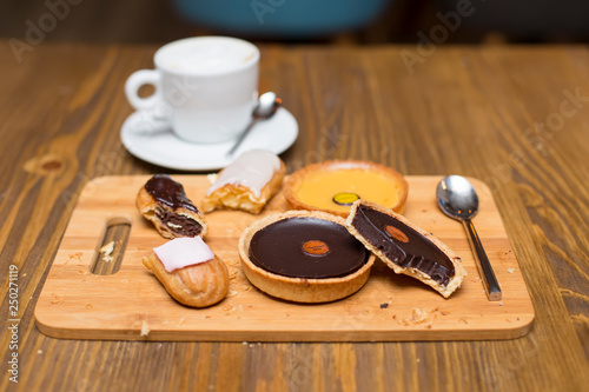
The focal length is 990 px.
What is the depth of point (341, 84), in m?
0.972
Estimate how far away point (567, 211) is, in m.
0.754
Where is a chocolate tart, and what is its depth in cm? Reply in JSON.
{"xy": [304, 257], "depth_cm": 64.4}
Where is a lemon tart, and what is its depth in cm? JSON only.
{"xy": [345, 186], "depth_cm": 74.4}
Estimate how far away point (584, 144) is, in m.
0.853
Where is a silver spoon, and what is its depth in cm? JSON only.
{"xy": [464, 212], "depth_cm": 71.9}
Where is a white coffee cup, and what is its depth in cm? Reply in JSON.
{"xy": [200, 87], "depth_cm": 78.3}
